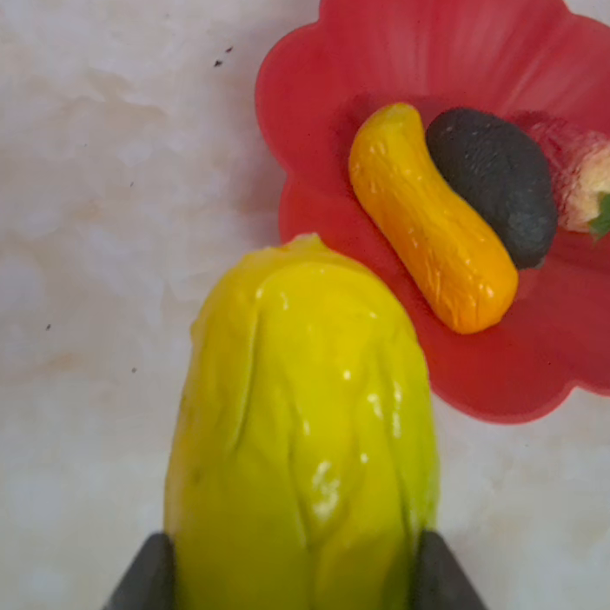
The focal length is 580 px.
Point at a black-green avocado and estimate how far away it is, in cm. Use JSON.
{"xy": [493, 166], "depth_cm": 30.7}
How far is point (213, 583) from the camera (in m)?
0.081
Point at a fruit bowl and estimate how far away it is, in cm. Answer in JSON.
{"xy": [464, 32], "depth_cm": 36.1}
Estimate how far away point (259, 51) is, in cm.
35.5
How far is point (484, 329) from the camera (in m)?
0.299
